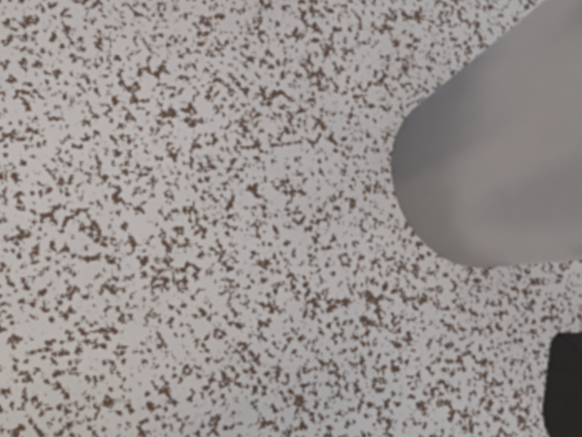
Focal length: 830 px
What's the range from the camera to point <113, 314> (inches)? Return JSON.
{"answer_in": 8.0}

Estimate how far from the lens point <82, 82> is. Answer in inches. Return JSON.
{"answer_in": 8.4}

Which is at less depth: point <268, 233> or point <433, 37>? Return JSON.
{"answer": "point <268, 233>"}

